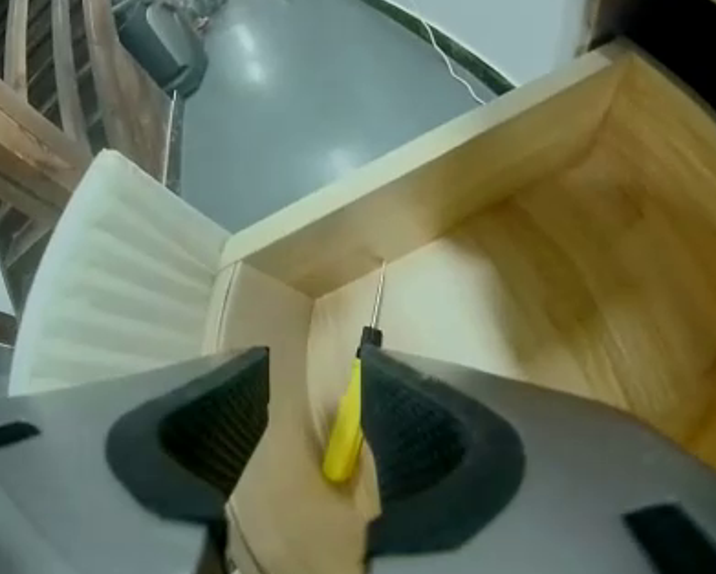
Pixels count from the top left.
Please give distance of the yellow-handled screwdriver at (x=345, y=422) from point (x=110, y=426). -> Close to 15.4 cm.
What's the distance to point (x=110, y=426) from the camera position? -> About 4.6 cm from the camera.
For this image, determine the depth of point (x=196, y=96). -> Roughly 125.1 cm.
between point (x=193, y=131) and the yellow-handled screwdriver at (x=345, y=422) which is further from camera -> Point (x=193, y=131) sits farther back.
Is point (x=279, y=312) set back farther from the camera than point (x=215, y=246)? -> yes
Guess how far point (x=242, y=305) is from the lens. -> Estimated at 13.0 cm.
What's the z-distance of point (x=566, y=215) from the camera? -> 18.3 cm or so.
